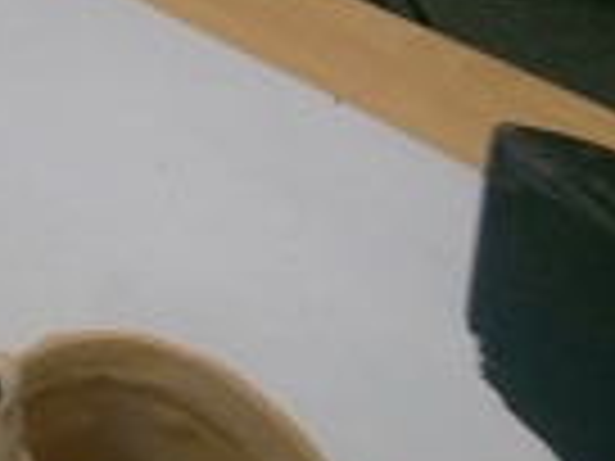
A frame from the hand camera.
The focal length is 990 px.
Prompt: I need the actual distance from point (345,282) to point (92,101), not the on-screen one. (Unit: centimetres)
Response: 12.2 cm

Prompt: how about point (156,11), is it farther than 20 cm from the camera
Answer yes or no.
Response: yes

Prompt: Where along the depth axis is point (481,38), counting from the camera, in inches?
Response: 68.9 in

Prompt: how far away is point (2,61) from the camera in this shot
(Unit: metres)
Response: 0.383 m

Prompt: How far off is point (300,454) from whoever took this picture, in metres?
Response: 0.190 m

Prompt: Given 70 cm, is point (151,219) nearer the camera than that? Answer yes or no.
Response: yes

